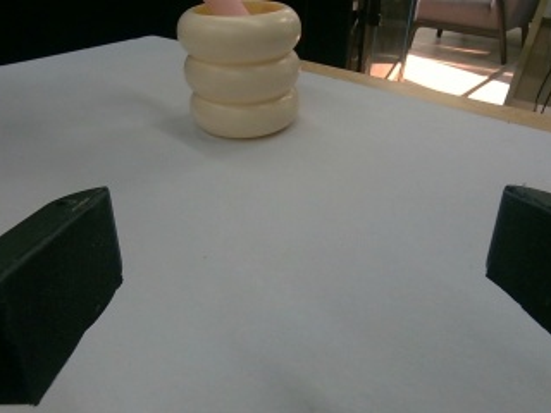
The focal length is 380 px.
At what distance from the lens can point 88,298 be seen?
7.8 centimetres

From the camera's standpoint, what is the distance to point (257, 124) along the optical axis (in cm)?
32.0

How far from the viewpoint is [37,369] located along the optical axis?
62mm

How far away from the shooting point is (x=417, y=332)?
0.169 m

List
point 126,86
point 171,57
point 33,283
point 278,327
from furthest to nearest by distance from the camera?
point 171,57, point 126,86, point 278,327, point 33,283

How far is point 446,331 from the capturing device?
16.9 centimetres

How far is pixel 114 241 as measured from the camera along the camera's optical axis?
0.089 m

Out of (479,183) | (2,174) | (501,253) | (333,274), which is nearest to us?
(501,253)

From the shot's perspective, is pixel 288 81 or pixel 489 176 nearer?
pixel 489 176

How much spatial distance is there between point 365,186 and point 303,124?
116 mm

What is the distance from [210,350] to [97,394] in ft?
0.156

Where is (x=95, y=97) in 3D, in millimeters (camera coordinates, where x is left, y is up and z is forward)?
(206, 125, 427)

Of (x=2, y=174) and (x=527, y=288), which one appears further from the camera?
(x=2, y=174)

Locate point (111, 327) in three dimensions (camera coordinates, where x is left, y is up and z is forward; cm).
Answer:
(7.7, -5.7, 17.6)

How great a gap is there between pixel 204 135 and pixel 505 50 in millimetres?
3475

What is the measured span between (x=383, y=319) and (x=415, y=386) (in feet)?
0.109

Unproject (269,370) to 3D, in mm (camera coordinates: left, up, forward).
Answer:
(2, -69, 157)

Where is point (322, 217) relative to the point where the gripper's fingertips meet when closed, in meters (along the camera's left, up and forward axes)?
(-0.021, -0.001, 0.128)

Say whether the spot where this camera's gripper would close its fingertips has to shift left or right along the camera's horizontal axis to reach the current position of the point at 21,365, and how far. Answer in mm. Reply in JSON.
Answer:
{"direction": "left", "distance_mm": 50}

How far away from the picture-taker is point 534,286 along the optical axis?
0.256 feet

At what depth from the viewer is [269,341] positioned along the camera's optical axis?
0.168 meters

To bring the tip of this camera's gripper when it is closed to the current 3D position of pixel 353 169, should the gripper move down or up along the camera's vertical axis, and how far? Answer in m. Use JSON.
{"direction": "up", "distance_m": 0.035}

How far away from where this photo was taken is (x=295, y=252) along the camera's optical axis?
21.4 cm

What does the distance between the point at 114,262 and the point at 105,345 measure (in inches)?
4.02

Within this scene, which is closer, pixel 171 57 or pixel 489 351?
pixel 489 351

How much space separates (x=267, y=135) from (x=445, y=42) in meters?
3.820

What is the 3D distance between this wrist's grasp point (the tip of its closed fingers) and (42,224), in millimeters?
68
